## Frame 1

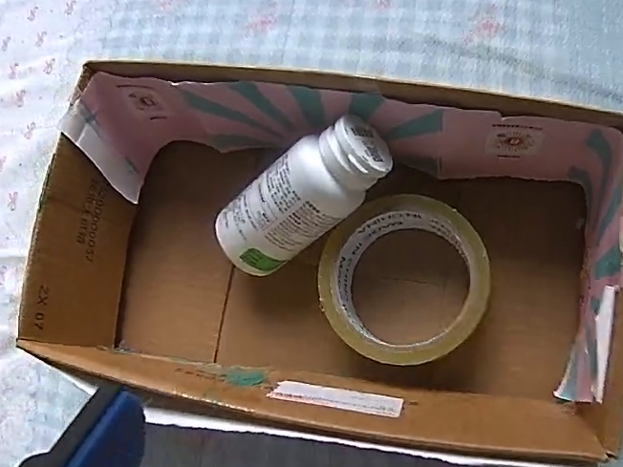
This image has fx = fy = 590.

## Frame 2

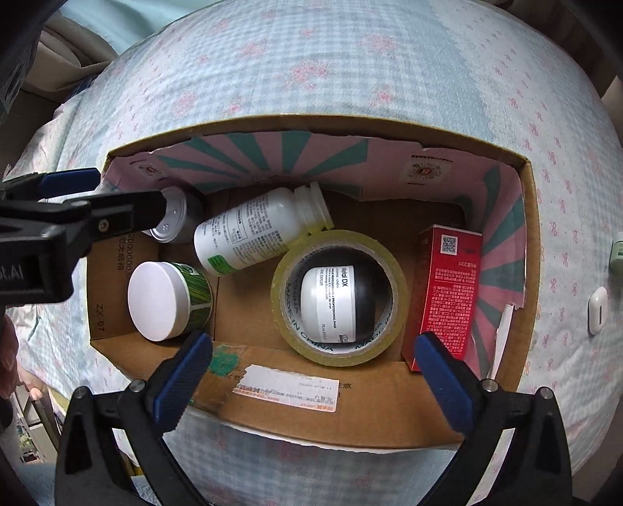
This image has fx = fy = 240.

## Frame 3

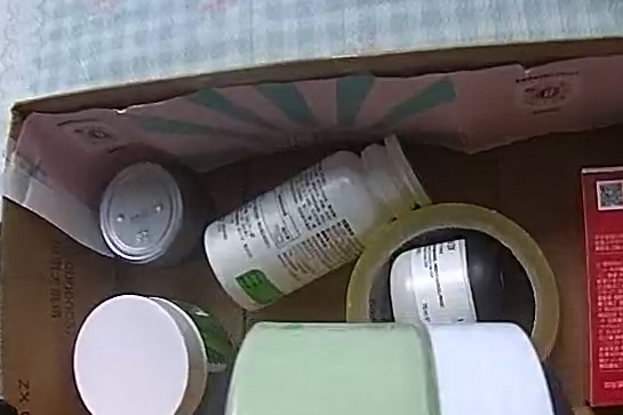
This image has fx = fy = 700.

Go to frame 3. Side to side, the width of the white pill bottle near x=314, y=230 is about 48 mm.
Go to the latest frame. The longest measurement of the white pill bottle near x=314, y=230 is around 105 mm.
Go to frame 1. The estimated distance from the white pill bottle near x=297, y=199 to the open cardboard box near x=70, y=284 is 150 mm.
